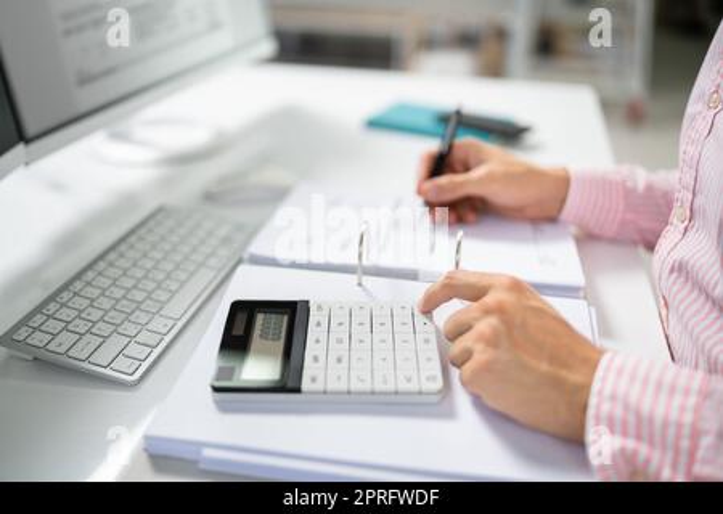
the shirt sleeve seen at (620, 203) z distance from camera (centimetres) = 107.4
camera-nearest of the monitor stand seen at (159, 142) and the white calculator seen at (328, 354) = white calculator
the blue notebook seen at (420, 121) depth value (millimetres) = 1386
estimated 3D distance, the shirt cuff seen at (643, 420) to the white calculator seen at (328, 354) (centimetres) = 24.1
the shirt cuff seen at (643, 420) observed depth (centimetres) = 77.7
